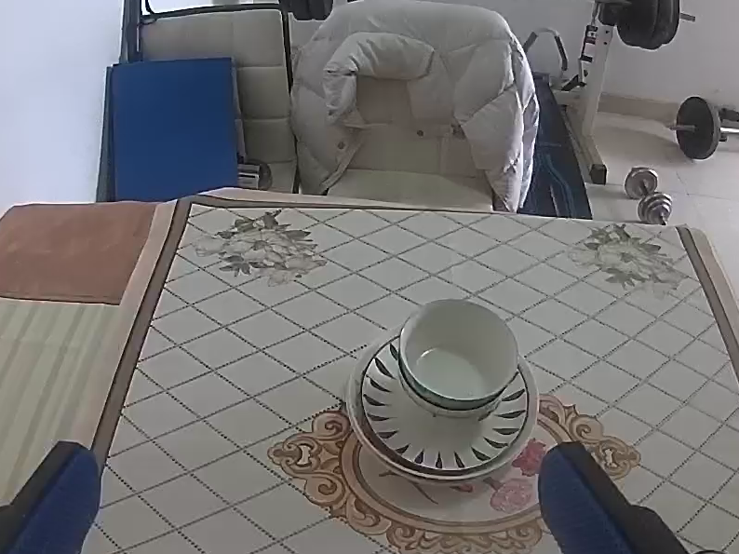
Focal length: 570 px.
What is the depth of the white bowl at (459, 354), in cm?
57.5
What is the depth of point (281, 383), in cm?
64.7
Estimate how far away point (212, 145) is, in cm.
126.7
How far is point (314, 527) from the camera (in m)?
0.525
